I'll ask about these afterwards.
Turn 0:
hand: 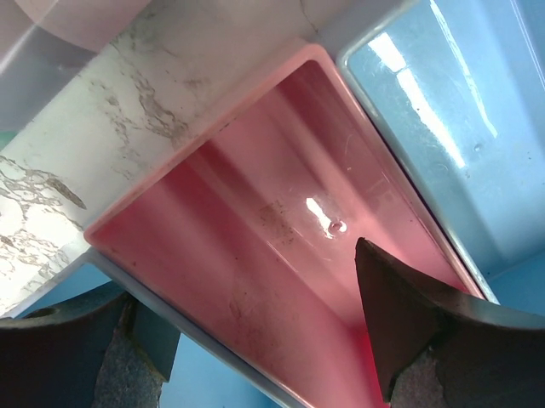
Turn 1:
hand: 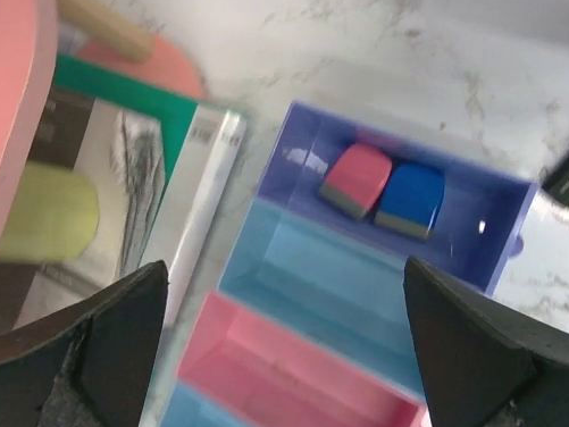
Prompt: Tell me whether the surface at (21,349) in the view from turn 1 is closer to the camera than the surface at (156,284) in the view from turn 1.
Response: yes

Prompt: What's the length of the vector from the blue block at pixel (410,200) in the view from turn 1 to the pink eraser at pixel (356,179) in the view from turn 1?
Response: roughly 4.3 centimeters

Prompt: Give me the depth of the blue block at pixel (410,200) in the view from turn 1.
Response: I'd say 32.8 centimeters.

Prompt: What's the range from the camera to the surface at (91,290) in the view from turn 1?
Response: The camera is 39.0 centimeters from the surface at (91,290) in the view from turn 1.

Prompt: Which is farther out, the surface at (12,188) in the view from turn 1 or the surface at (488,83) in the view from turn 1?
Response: That would be the surface at (488,83) in the view from turn 1.

